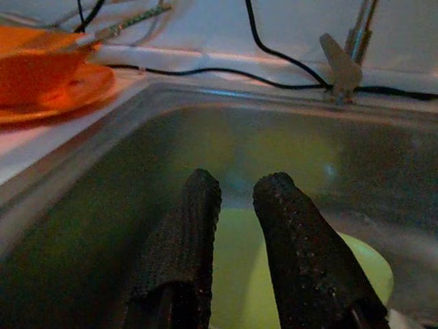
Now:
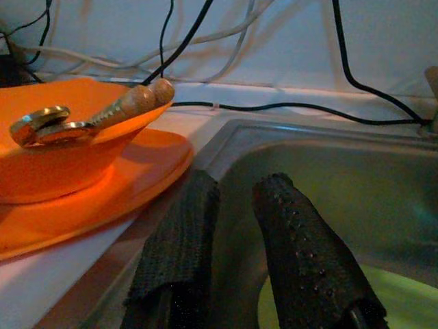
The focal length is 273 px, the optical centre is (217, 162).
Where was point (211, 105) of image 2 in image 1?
[137, 68]
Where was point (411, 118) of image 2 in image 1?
[319, 83]
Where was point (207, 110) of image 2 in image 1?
[133, 73]
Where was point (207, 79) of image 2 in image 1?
[134, 42]
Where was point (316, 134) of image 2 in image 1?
[232, 97]
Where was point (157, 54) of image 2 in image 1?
[77, 13]
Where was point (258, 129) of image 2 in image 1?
[179, 92]
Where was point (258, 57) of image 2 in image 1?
[182, 21]
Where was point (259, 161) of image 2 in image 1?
[176, 122]
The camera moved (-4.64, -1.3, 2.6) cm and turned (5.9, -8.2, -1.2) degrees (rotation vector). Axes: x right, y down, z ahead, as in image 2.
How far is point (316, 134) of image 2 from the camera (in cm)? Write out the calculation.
Match in image 1: (232, 97)
Lens distortion: small
Without the rotation = (232, 97) rotated by (-5.9, 8.2, 1.2) degrees = (272, 126)
Shift in x = 272 - 316 = -44 px
Pixels from centre = 272 - 217 = 55 px
Depth = (focal length * move right - pixels from centre * move ahead) / shift = (273 * (-4.64) - 55 * 2.6) / (-44) = (-1266.72 - 143) / (-44) = -1409.72 / (-44) = 32.0 cm
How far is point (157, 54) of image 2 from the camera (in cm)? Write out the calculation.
Match in image 1: (77, 13)
Lens distortion: small
Without the rotation = (77, 13) rotated by (-5.9, 8.2, 1.2) degrees = (131, 53)
Shift in x = 131 - 157 = -26 px
Pixels from centre = 131 - 217 = -86 px
Depth = (focal length * move right - pixels from centre * move ahead) / shift = (273 * (-4.64) - (-86) * 2.6) / (-26) = (-1266.72 - (-223.6)) / (-26) = -1043.12 / (-26) = 40.1 cm
